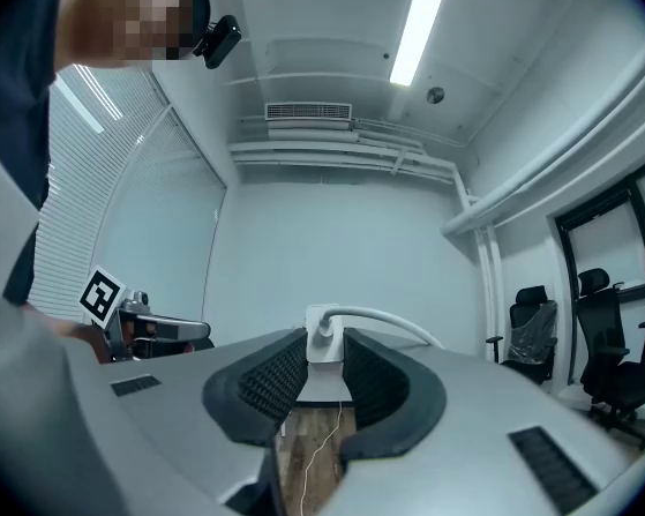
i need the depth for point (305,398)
1.64 metres, roughly.

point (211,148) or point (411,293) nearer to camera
Point (211,148), it seems.

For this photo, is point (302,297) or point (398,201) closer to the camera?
Point (302,297), it seems.

